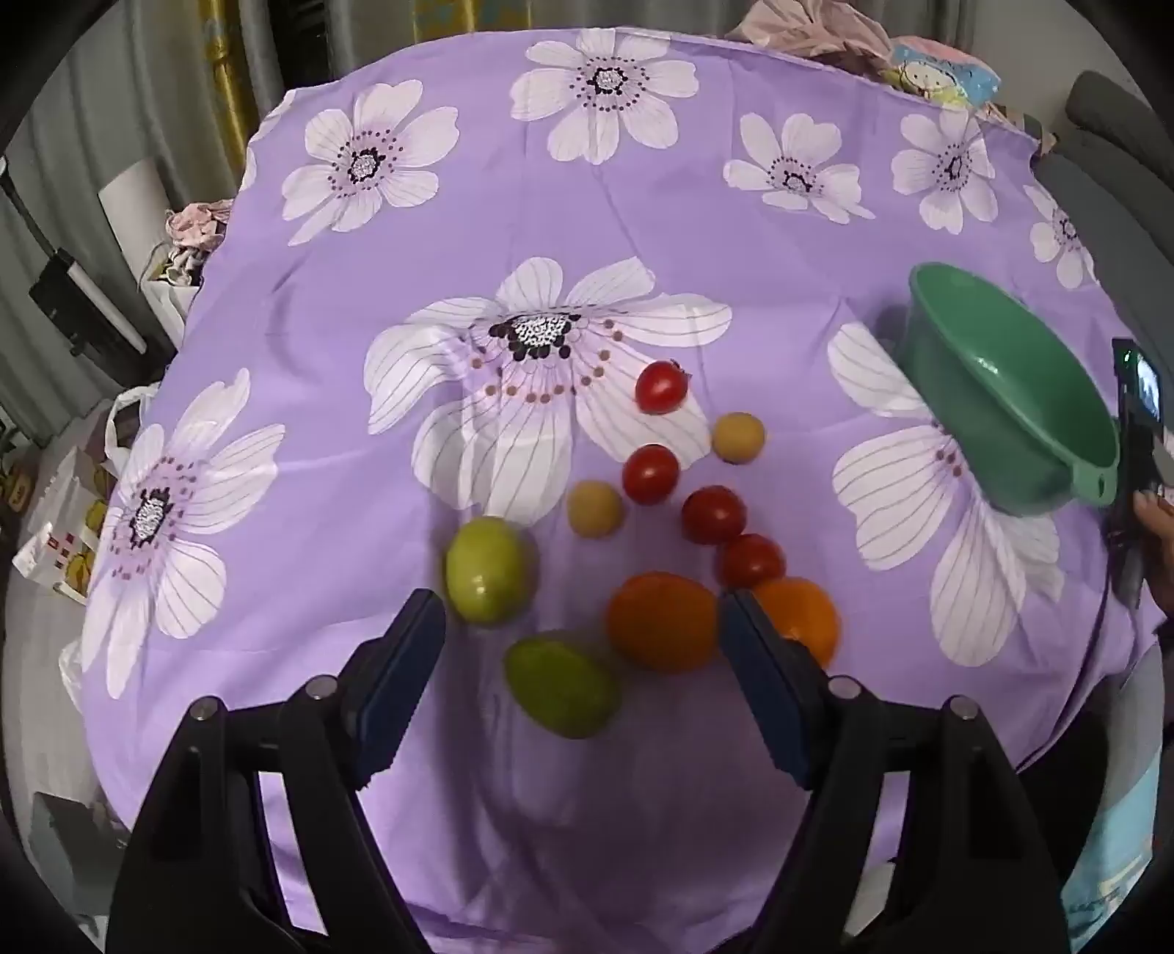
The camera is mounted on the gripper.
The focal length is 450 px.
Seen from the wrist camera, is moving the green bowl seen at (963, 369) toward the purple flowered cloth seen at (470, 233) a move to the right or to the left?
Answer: Left
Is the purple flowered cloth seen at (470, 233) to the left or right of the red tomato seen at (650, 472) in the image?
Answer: Left
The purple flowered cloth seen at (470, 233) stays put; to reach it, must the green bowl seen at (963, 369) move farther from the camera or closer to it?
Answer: Farther
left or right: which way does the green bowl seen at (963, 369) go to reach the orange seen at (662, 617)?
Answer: Left
